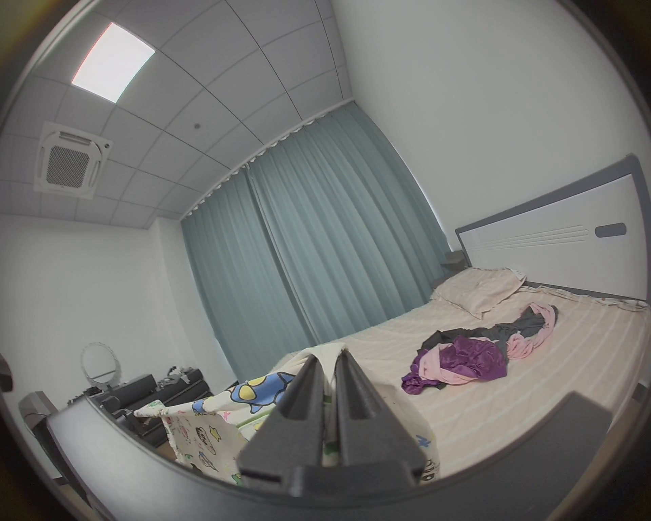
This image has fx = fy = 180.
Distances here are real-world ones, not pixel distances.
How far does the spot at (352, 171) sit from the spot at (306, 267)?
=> 1.20 m
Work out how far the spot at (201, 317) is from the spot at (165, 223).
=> 1.65 m
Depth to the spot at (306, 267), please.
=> 1.95 m
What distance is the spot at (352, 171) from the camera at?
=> 1.84 m
